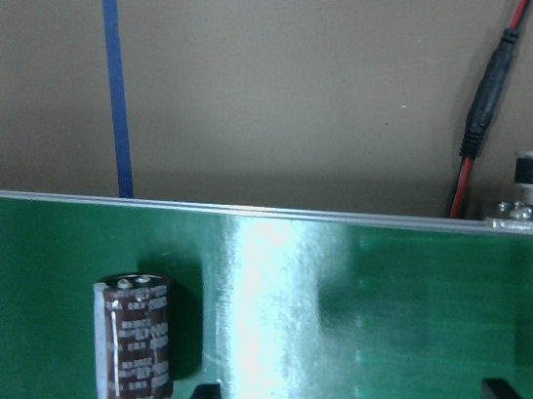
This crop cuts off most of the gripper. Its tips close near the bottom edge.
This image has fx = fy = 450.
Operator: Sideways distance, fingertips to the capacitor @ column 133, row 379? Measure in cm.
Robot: In the left-right direction, the capacitor is displaced from the claw by 8.9 centimeters left.
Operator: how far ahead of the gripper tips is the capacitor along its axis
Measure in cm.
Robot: Moving straight along its axis, the tool tip reaches the level of the capacitor after 3.2 centimeters.
